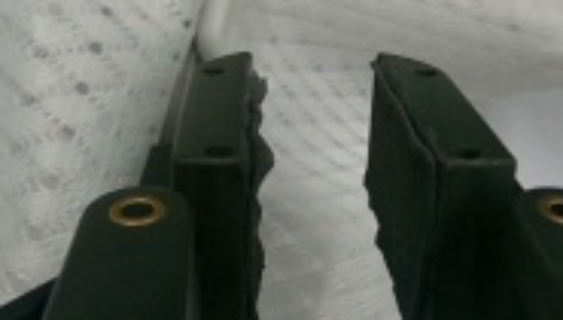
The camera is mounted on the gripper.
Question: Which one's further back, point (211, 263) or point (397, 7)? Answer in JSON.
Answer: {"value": "point (397, 7)"}

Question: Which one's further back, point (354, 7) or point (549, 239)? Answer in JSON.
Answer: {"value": "point (354, 7)"}

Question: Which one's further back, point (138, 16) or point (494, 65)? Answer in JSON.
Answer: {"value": "point (494, 65)"}

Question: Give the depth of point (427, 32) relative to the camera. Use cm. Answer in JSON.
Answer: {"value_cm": 14.6}

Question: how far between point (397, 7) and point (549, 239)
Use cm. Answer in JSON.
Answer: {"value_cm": 8.2}

